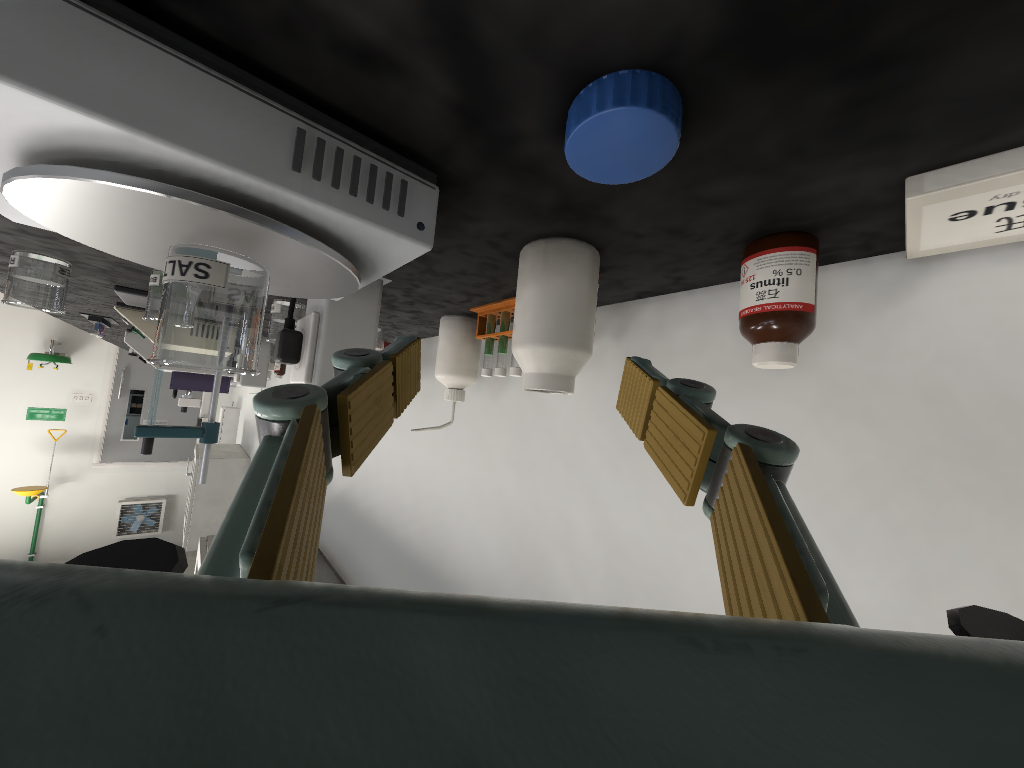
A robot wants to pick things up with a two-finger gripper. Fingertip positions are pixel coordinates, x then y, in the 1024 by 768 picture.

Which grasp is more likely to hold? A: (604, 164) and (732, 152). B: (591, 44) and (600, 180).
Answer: B

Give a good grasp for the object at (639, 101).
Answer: [[546, 131], [704, 117]]

